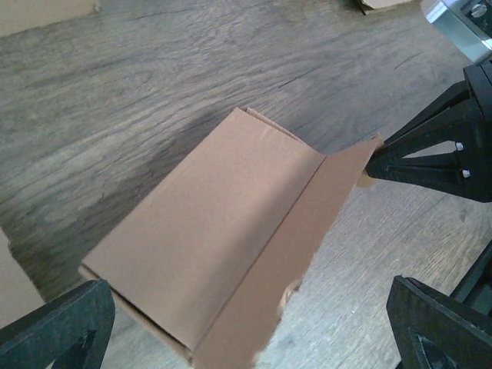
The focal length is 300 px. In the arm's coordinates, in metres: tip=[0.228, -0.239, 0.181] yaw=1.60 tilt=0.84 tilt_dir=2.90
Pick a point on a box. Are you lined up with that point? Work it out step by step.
Box: pixel (205, 263)
Where the gripper would land, going straight down: (206, 299)
Gap right in the image ~ -0.001 m
Gap up in the image ~ 0.021 m
Image right, in the arm's axes = (cos(yaw), sin(yaw)) = (cos(1.60), sin(1.60)) = (-0.029, 1.000)
Image up, in the arm's axes = (-sin(yaw), cos(yaw)) = (-1.000, -0.029)
Move = gap right * image right + gap up * image up = -0.001 * (-0.029, 1.000) + 0.021 * (-1.000, -0.029) = (-0.021, -0.002) m
Goal = tip + move = (0.228, -0.239) + (-0.021, -0.002) = (0.207, -0.241) m
Length of the move = sqrt((-0.021)**2 + (-0.002)**2) = 0.021 m
Lined up (within 0.02 m)? 0.021 >= 0.02, so no
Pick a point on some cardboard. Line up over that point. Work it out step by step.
Cardboard: pixel (21, 299)
Where the gripper would land, going straight down: (206, 299)
Gap right in the image ~ -0.114 m
Gap up in the image ~ 0.000 m
Image right, in the arm's axes = (cos(yaw), sin(yaw)) = (cos(1.60), sin(1.60)) = (-0.029, 1.000)
Image up, in the arm's axes = (-sin(yaw), cos(yaw)) = (-1.000, -0.029)
Move = gap right * image right + gap up * image up = -0.114 * (-0.029, 1.000) + 0.000 * (-1.000, -0.029) = (0.003, -0.114) m
Goal = tip + move = (0.228, -0.239) + (0.003, -0.114) = (0.231, -0.353) m
Length of the move = sqrt(0.003**2 + (-0.114)**2) = 0.114 m
Lined up before moving (within 0.02 m)? 0.114 >= 0.02, so no
